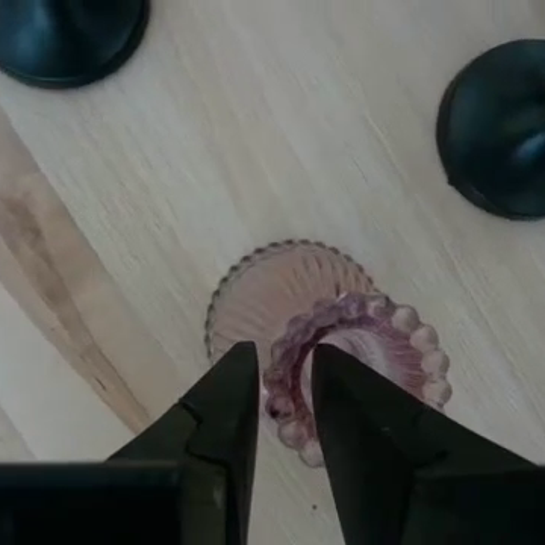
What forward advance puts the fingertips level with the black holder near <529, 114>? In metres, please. 0.123 m
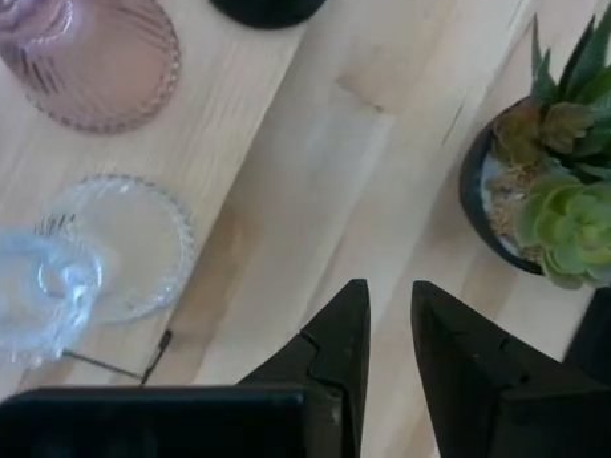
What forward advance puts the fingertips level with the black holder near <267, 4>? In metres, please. 0.144 m
